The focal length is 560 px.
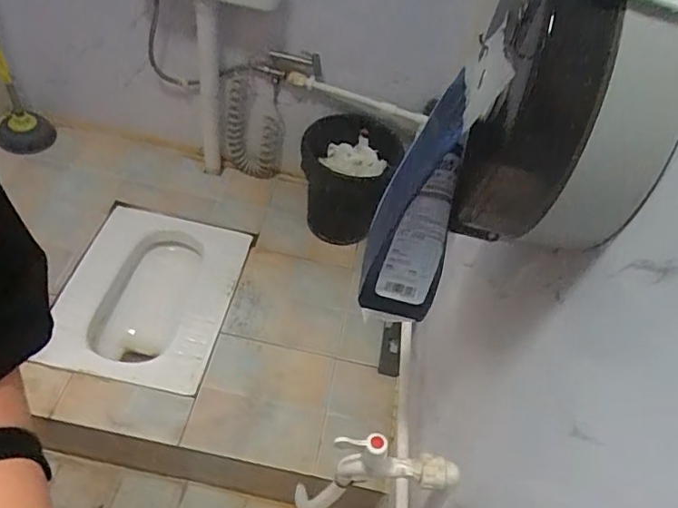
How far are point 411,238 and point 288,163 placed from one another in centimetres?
106.1

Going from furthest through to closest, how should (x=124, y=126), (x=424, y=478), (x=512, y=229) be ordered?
(x=124, y=126)
(x=424, y=478)
(x=512, y=229)

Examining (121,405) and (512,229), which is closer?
(512,229)

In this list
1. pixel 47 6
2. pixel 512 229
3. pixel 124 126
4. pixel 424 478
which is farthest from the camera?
pixel 124 126

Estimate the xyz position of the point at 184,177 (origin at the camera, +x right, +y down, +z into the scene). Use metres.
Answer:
(-0.487, -0.242, 1.752)

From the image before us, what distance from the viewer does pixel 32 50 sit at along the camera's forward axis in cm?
157.1

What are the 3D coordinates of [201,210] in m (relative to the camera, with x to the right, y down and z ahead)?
(-0.437, -0.137, 1.762)

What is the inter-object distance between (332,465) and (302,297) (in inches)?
18.44

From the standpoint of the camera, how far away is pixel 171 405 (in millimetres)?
1253

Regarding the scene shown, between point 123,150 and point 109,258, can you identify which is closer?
point 109,258

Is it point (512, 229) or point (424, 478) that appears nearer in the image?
point (512, 229)

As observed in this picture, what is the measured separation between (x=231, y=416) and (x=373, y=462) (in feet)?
2.38

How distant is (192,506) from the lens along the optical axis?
1.29 metres

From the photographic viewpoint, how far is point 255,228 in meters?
1.71

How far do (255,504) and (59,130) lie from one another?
4.155ft

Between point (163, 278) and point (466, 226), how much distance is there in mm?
1174

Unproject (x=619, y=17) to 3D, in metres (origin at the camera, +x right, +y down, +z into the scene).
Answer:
(0.211, -0.178, 0.418)

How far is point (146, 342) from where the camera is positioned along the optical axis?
1.50 metres

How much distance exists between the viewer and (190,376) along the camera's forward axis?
1.32 metres

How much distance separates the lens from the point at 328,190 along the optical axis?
1588mm

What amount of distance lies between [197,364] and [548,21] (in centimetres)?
112.1

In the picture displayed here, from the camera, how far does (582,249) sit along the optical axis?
0.53 m

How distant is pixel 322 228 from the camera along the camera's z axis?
5.370 ft
